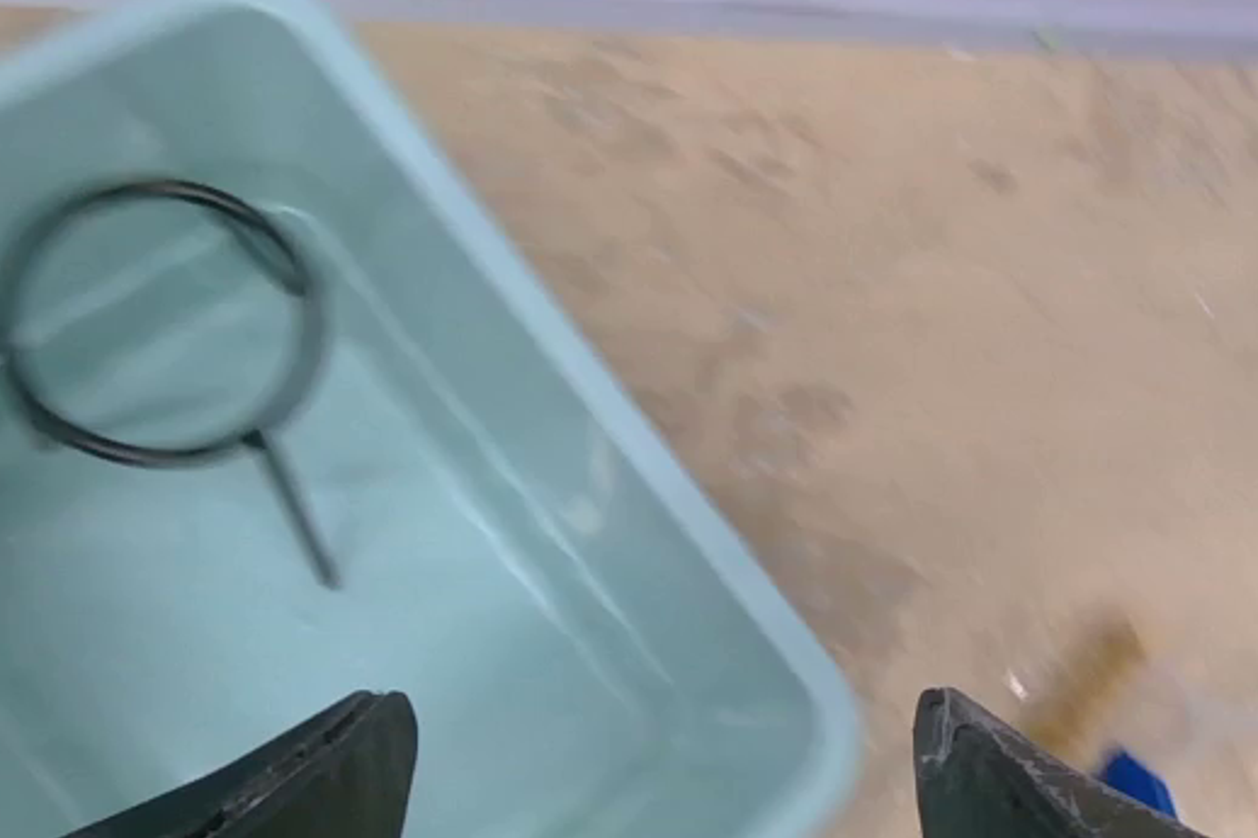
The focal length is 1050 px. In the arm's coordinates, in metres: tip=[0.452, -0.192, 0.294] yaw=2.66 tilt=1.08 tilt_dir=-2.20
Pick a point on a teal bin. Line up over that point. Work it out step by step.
Teal bin: at (1, 625)
Spot straight below the gripper: (494, 752)
Error right in the picture ≈ -0.175 m
Error up in the picture ≈ 0.042 m
Picture right, in the arm's axes = (cos(yaw), sin(yaw)) = (cos(2.66), sin(2.66)) = (-0.886, 0.463)
Picture up, in the arm's axes = (-sin(yaw), cos(yaw)) = (-0.463, -0.886)
Move = error right * picture right + error up * picture up = -0.175 * (-0.886, 0.463) + 0.042 * (-0.463, -0.886) = (0.136, -0.118) m
New position = tip + move = (0.452, -0.192) + (0.136, -0.118) = (0.588, -0.310) m
Distance to move = sqrt(0.136^2 + (-0.118)^2) = 0.180 m
Lined up to begin with (within 0.02 m)? 0.180 >= 0.02, so no
